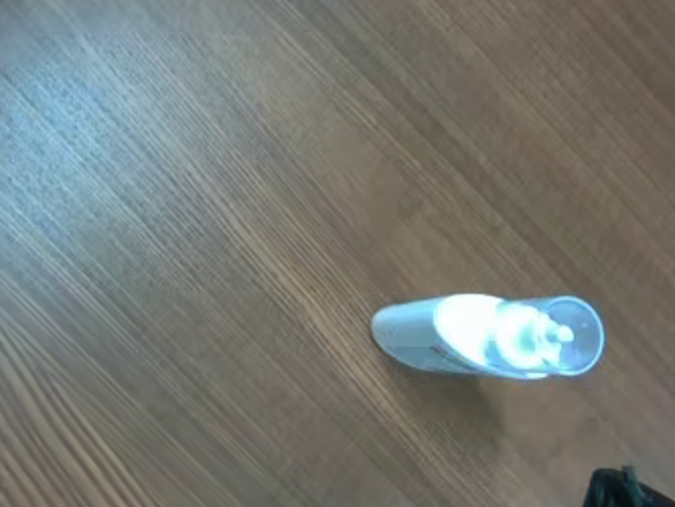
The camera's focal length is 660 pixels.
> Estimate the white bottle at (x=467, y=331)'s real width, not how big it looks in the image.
Roughly 3.3 cm.
